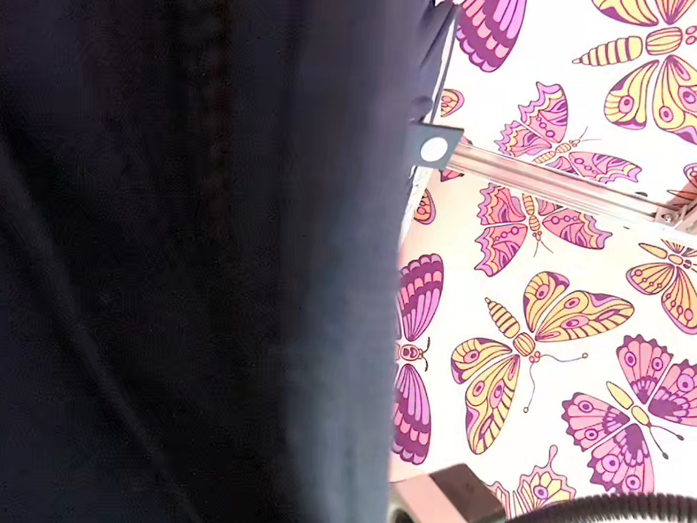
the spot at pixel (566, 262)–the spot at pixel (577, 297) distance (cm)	5.7
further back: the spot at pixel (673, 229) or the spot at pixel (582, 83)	spot at pixel (673, 229)
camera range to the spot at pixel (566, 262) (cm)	79.3
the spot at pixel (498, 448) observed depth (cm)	72.2
